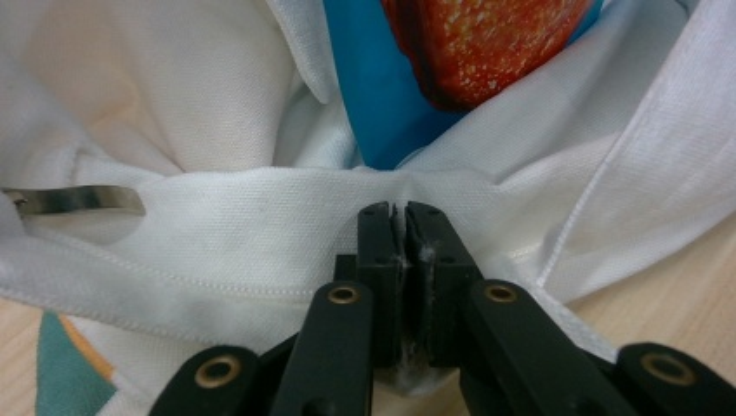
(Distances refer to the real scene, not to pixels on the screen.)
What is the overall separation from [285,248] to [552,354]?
7.2 cm

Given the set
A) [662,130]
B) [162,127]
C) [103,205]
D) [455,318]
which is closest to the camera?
[455,318]

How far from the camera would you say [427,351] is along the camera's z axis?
80mm

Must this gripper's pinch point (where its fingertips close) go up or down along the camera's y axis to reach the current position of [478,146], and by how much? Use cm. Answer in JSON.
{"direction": "up", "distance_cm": 2.9}

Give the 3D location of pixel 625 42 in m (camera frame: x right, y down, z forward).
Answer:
(0.099, -0.064, 0.144)

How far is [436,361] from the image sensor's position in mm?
80

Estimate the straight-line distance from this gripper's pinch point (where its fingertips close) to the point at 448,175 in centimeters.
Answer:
2.4

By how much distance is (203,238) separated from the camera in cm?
10.9

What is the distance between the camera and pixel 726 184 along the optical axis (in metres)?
0.109

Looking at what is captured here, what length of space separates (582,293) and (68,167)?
0.187 m

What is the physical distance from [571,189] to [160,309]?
12.2 centimetres

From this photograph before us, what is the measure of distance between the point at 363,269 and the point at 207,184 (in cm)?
6.3

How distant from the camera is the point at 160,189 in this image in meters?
0.125

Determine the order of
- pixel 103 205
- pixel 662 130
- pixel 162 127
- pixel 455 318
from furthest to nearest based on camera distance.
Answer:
pixel 162 127, pixel 103 205, pixel 662 130, pixel 455 318

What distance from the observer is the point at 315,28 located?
4.77 inches

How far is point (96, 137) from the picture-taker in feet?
0.522

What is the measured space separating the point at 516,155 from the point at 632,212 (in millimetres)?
38

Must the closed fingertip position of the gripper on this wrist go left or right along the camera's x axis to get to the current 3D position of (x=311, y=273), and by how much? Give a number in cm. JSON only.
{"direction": "left", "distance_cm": 2.5}

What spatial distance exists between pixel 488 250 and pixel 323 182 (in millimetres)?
54

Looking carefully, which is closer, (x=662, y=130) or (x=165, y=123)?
(x=662, y=130)

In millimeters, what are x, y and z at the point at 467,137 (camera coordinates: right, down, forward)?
(34, -24, 129)

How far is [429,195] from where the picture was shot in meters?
0.115

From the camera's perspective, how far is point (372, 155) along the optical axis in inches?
5.43

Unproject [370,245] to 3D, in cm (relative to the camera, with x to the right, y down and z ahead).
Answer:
(0.1, 0.8, 8.6)

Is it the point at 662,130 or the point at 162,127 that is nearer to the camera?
the point at 662,130

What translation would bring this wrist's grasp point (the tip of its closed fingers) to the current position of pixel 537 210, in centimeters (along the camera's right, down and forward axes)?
(4.3, -0.7, 0.3)

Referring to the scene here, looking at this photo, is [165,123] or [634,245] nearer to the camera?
[634,245]
